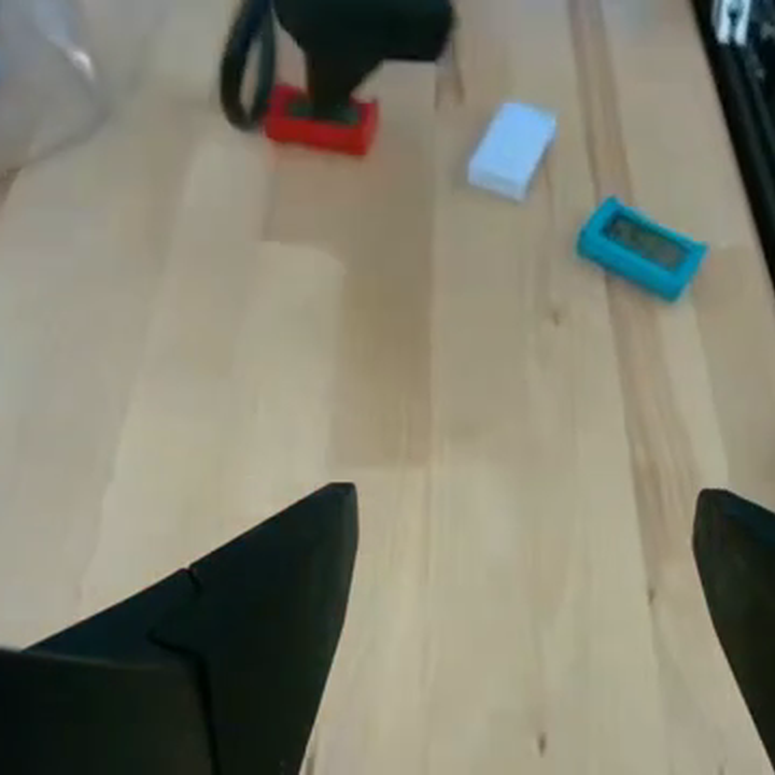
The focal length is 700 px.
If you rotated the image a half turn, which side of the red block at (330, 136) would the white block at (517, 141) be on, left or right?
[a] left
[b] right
[a]
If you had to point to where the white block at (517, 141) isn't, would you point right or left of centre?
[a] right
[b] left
[b]
